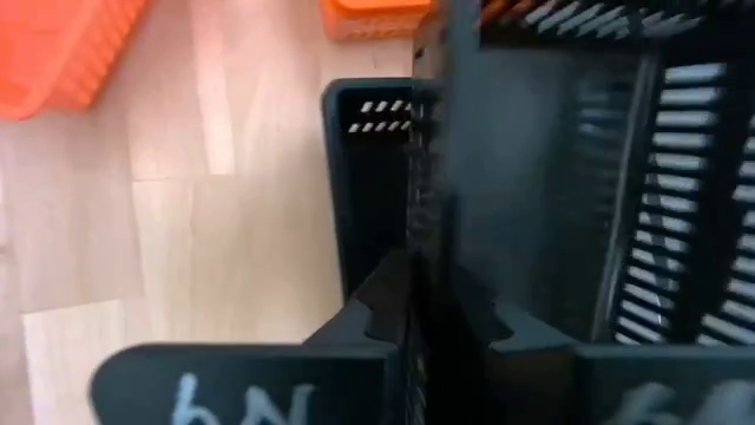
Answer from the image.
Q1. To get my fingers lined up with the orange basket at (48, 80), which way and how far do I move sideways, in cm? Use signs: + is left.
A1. 14.1

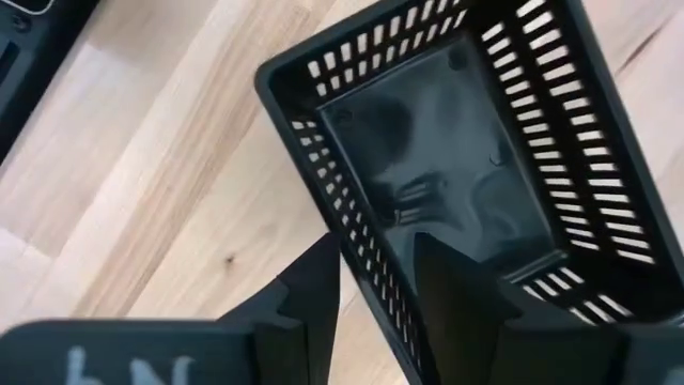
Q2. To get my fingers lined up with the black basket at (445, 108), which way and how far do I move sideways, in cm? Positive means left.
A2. -4.4

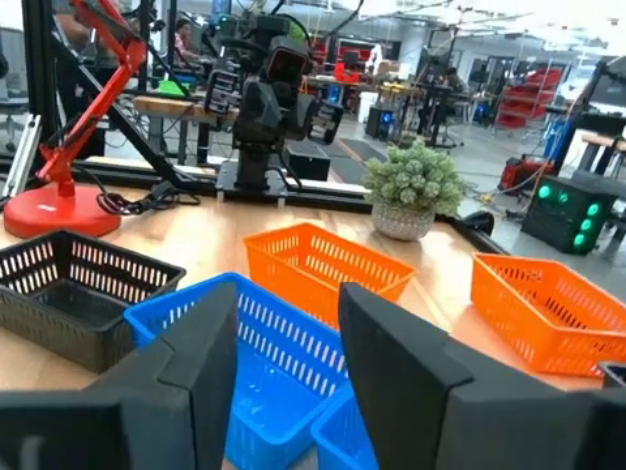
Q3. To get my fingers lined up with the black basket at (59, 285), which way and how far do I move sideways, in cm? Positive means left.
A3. 21.3

